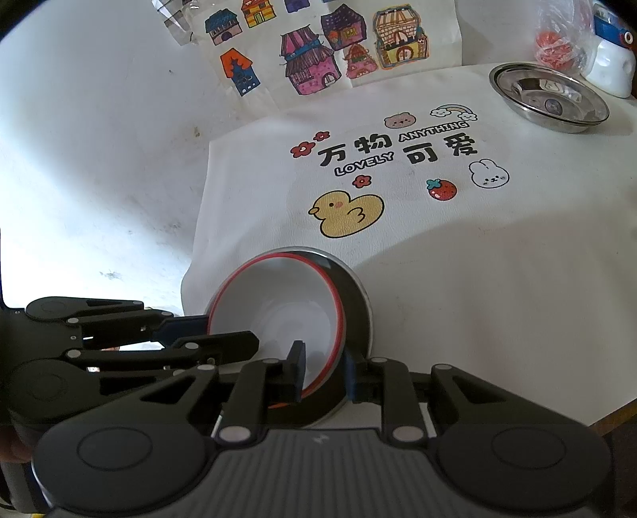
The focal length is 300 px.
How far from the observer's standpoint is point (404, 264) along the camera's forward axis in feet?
0.759

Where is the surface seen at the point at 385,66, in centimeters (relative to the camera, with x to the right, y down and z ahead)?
(9.6, -32.5, 36.1)

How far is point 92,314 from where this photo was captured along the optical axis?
0.141 meters

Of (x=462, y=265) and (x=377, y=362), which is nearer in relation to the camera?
(x=377, y=362)

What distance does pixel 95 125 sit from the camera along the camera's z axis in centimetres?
35.6

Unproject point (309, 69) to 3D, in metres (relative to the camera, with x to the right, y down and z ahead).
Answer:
(-0.020, -0.314, 0.365)

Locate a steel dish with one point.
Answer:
(550,98)

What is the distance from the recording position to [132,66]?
29.2 centimetres

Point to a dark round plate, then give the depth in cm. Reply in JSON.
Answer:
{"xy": [356, 303], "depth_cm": 14.6}

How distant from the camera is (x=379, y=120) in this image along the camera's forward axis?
33.1 centimetres

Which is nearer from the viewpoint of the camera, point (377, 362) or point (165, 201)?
point (377, 362)

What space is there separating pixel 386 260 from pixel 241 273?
0.406ft

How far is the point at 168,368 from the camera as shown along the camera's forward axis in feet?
0.397

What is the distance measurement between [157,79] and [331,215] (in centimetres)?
36.6

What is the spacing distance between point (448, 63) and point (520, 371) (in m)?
0.451

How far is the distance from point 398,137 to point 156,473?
352 mm

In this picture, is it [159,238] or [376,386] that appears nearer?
[376,386]

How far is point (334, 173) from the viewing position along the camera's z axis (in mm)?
307

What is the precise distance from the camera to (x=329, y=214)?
0.281 metres
